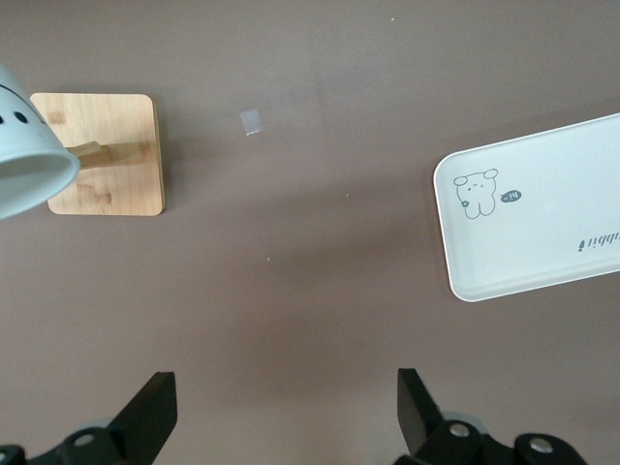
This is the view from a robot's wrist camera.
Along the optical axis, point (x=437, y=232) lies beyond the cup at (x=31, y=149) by 0.286m.
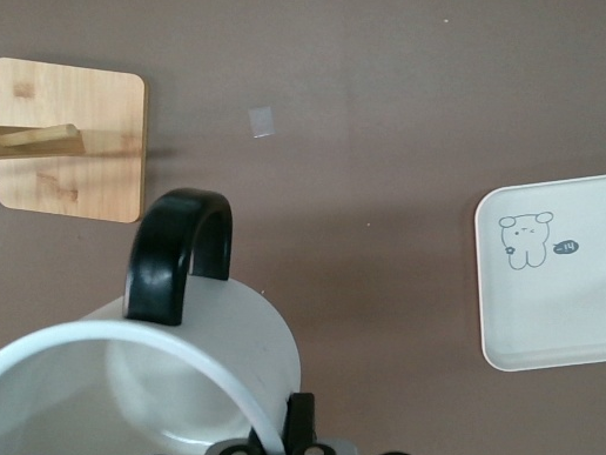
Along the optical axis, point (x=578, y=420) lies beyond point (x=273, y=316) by 0.361m.
